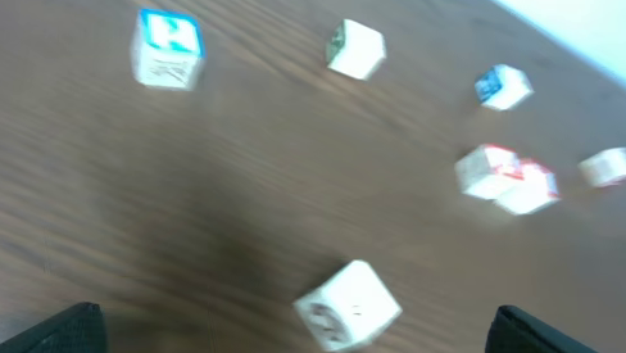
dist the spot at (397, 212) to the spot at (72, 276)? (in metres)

0.198 meters

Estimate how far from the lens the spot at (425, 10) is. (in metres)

0.470 meters

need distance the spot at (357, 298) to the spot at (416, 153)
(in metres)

0.162 meters

